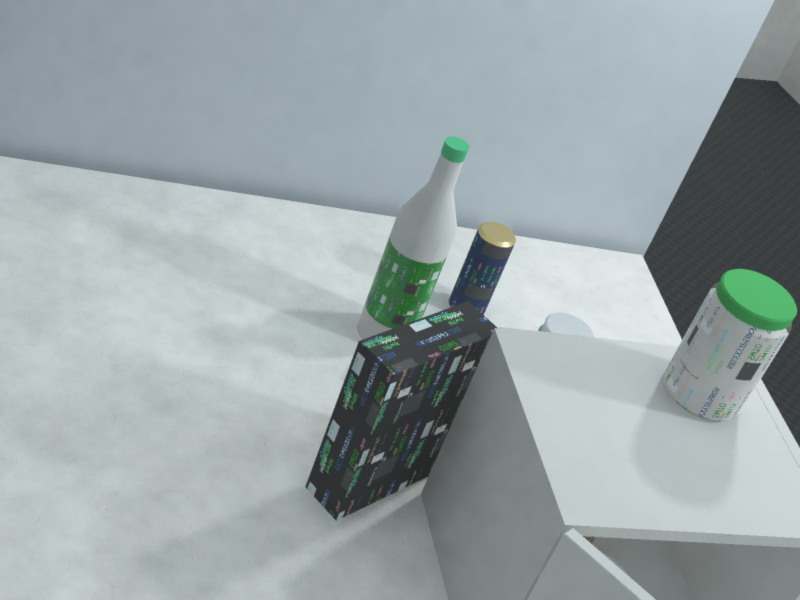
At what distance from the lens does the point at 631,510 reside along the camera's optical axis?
4.004ft

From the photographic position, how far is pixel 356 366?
1.36m

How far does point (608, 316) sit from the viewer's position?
1.92 meters

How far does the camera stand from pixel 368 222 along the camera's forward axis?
192.3 centimetres

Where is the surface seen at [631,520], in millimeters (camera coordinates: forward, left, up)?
(1210, -211, -201)

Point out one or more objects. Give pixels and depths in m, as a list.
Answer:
- box (397, 408): 1.377 m
- jar (730, 344): 1.300 m

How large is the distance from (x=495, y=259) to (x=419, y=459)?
35.5cm

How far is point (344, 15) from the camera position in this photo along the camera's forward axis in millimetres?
1744

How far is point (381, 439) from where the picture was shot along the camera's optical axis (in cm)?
139.9

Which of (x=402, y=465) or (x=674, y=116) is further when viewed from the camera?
(x=674, y=116)

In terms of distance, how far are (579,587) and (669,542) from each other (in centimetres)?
41.6

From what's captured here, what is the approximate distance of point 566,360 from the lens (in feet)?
4.49

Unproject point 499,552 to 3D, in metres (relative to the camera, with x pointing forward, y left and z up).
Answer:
(1.304, -0.098, -0.248)

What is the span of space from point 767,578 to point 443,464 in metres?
0.36

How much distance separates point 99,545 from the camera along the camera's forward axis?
133.4 cm

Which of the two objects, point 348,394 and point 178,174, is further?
point 178,174

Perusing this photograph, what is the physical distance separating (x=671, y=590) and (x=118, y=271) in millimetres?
775
